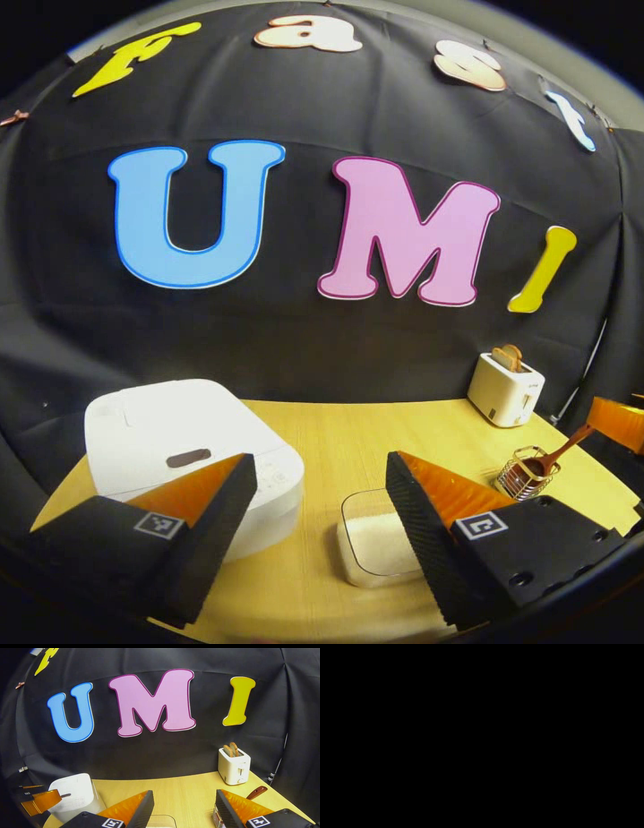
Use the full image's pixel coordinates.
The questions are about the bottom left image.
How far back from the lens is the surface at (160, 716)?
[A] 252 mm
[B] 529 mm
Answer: B
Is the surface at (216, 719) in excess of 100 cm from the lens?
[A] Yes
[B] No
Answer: B
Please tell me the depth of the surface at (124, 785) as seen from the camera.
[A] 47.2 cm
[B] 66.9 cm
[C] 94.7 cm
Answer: B
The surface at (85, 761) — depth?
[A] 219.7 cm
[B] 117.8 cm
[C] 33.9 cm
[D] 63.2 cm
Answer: D
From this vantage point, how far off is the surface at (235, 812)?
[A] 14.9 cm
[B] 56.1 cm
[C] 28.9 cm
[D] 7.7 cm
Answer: D
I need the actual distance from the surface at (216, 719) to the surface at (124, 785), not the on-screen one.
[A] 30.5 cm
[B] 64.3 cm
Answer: B
